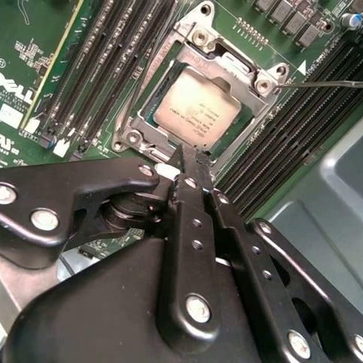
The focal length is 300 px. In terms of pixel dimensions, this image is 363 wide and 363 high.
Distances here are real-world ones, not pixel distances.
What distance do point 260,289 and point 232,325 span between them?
0.039ft

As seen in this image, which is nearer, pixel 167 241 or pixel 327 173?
pixel 167 241

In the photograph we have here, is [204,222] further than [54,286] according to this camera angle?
Yes

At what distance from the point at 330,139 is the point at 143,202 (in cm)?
15.0

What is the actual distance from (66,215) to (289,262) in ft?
0.26

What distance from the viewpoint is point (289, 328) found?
6.9cm

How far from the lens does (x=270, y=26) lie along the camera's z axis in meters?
0.17

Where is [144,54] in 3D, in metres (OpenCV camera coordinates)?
(-0.021, -0.073, 0.169)

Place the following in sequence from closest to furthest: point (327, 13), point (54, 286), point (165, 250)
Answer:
point (54, 286)
point (165, 250)
point (327, 13)

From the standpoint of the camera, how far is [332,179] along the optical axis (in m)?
0.20

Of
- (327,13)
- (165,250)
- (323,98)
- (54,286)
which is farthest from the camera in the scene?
(323,98)

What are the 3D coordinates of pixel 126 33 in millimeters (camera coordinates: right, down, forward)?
(-30, -82, 162)

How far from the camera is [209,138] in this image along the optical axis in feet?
0.62

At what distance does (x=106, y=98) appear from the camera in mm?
179

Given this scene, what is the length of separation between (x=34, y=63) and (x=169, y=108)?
8.3 cm

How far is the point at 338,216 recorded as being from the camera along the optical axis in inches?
6.87

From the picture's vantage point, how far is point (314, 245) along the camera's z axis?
0.583 ft

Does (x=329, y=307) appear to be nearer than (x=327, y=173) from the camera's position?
Yes

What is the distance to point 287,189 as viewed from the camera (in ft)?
0.71

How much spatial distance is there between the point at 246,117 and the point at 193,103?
0.119ft

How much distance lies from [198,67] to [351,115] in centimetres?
10.7

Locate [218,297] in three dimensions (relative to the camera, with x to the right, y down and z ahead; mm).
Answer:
(9, 27, 69)

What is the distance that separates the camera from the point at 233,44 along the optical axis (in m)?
0.17
